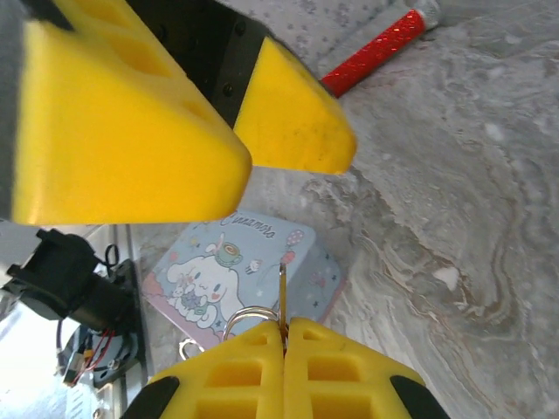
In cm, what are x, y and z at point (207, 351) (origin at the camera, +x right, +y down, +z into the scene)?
(-1.6, 3.1, 7.4)

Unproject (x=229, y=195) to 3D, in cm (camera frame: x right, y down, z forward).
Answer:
(-1.0, -0.3, 6.4)

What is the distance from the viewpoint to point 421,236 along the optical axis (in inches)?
12.65

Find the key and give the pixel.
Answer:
(282, 292)

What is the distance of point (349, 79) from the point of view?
54.7 centimetres

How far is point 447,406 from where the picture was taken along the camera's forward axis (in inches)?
8.96

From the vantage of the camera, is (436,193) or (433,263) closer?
(433,263)

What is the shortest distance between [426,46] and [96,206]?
0.600 meters

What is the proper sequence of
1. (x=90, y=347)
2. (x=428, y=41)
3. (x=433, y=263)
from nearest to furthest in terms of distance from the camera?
(x=433, y=263)
(x=90, y=347)
(x=428, y=41)

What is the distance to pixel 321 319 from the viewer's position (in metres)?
0.312

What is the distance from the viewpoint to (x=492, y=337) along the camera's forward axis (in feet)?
0.788

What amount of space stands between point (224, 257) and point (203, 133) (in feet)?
0.902

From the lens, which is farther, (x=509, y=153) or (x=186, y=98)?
(x=509, y=153)

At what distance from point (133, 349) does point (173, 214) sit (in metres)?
0.416

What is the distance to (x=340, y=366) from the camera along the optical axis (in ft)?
0.236

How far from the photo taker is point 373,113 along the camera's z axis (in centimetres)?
48.9

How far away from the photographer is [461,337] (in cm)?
25.0

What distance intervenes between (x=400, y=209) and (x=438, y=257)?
0.071 meters

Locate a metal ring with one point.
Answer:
(249,313)
